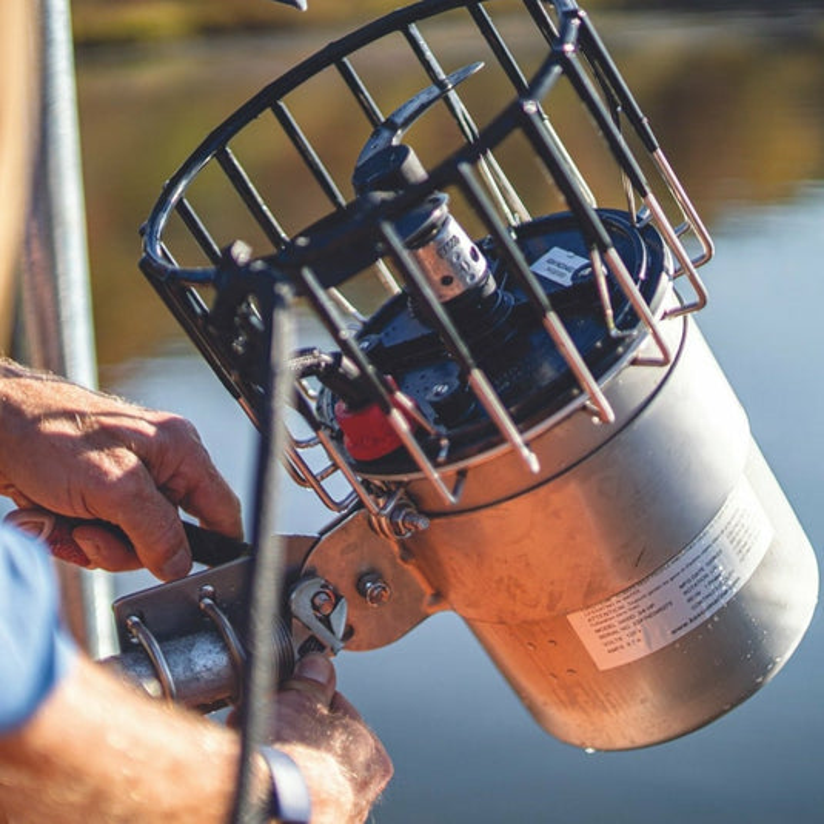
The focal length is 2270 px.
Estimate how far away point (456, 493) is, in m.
1.193
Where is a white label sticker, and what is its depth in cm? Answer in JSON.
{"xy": [679, 587], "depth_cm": 123.8}
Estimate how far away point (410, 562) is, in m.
1.278
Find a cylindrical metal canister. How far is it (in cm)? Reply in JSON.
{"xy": [630, 562], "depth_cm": 122.7}
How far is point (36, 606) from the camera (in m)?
1.030
